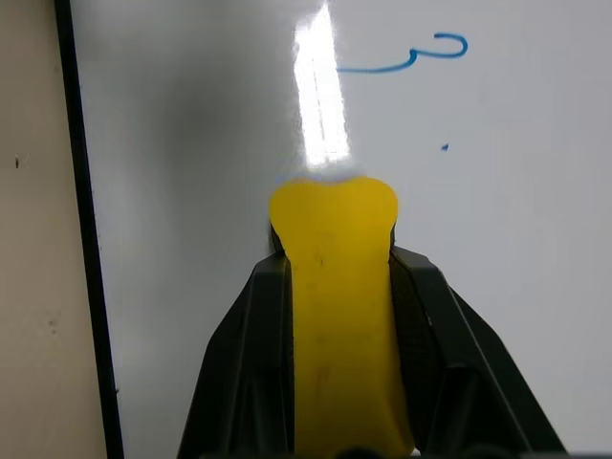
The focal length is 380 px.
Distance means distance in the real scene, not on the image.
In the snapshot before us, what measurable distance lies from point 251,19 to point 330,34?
0.026 metres

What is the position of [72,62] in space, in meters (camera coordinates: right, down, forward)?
(-0.073, -0.053, 0.119)

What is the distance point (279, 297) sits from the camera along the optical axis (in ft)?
0.243

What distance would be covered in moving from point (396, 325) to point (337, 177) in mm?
55

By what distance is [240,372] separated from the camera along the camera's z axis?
0.200ft

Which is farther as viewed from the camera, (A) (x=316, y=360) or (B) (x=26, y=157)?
(B) (x=26, y=157)

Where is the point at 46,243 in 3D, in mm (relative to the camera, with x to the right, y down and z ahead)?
(-74, 4, 109)

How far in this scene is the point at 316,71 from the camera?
0.124m

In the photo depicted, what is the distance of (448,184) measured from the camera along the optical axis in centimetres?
12.4

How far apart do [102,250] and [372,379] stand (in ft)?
0.280

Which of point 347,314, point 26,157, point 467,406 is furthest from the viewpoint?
point 26,157

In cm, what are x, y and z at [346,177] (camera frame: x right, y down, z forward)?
(1.5, -1.7, 12.2)

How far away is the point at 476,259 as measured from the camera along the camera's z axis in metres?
0.121

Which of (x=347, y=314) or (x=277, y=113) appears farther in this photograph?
(x=277, y=113)

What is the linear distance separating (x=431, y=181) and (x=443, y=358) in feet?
0.244

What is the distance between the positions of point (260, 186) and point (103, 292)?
0.056m

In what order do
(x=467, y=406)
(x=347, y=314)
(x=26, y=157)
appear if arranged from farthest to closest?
(x=26, y=157), (x=347, y=314), (x=467, y=406)

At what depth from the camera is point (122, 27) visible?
4.76 inches

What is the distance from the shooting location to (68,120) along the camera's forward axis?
0.383 ft

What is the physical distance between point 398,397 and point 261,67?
0.104 meters

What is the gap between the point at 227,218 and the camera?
117 millimetres

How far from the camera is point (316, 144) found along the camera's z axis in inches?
4.81

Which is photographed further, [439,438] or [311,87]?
[311,87]
